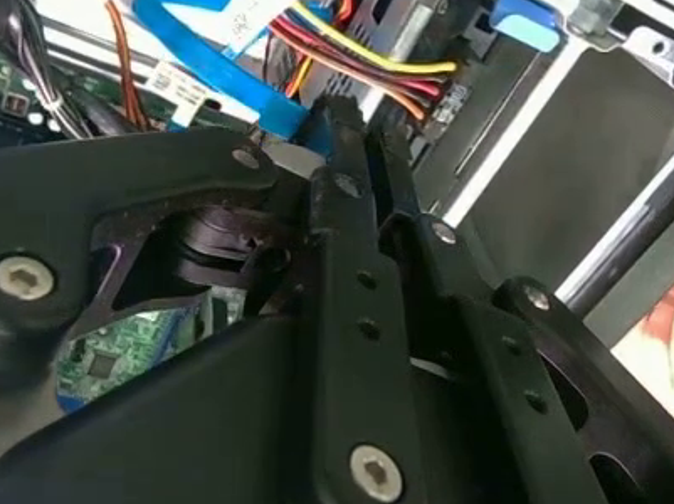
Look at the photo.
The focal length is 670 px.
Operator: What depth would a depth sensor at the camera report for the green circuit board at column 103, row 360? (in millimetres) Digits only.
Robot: 410
